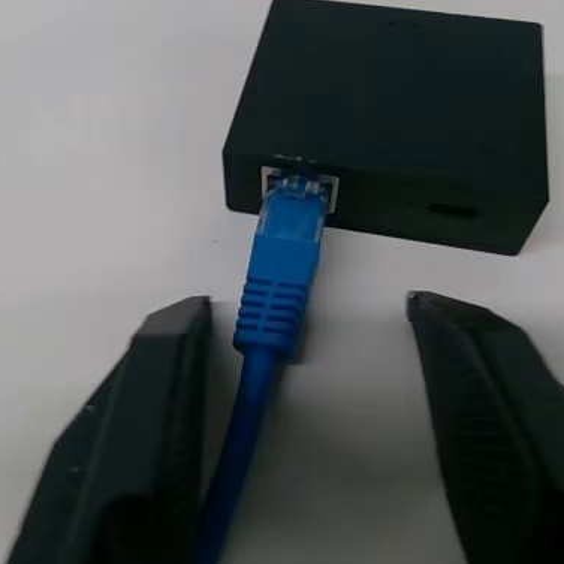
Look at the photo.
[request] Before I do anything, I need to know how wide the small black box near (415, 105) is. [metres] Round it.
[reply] 0.06 metres
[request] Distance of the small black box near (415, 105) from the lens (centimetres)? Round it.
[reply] 11 centimetres
